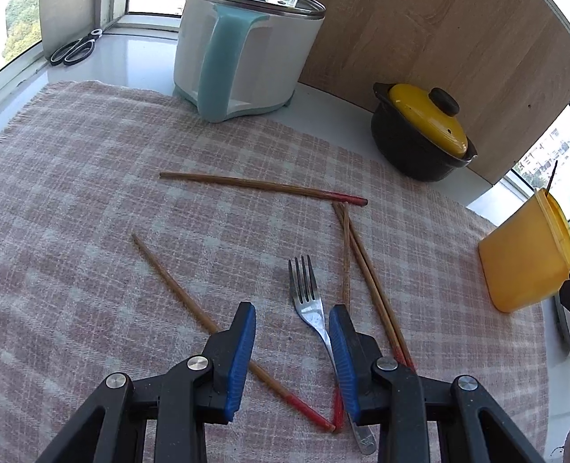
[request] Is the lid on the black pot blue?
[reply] No, the lid on the black pot is yellow with a black knob.
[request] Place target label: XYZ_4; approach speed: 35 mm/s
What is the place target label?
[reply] XYZ_4
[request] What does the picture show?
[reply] A black gripper reaches over a checked cloth with a fork and several red-tipped wooden chopsticks, with a white appliance, a black pot and a yellow container around them.
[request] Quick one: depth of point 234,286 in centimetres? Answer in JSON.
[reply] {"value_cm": 21.0}
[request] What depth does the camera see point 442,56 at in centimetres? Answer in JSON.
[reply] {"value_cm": 32.8}
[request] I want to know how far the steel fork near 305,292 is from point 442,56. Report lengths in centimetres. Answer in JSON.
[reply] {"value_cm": 42.6}
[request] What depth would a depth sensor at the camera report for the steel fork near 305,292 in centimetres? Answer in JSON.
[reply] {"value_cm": 22.4}
